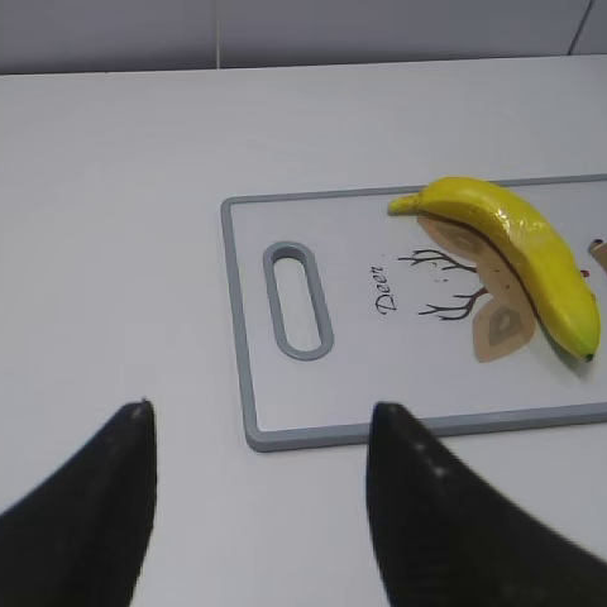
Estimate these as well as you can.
Prompt: Estimate the straight-line distance from the gripper tips to the yellow plastic banana near x=517, y=247.
Response: 38.5 centimetres

Prompt: Looking at the image, how far left or right of the fingertips is the white grey-rimmed cutting board near x=348, y=425?
Response: right by 5.7 centimetres

Prompt: What distance along the pointing axis separates the jaws from the white grey-rimmed cutting board near x=348, y=425?
Response: 22.6 centimetres

